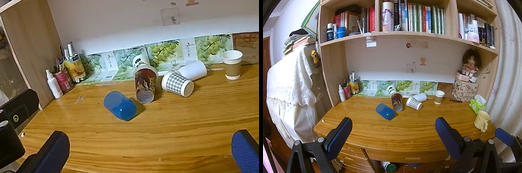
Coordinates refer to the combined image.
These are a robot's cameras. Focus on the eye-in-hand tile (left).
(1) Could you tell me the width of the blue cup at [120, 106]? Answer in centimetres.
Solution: Somewhere near 6.8 cm.
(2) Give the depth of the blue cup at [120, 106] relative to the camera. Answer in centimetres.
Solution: Close to 57.0 cm.
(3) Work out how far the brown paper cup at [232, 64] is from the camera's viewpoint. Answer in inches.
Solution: I'd say 24.1 in.
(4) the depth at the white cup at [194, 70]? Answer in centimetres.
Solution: 67.3 cm or so.
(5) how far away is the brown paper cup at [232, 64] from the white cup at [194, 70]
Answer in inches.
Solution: 5.2 in or so.
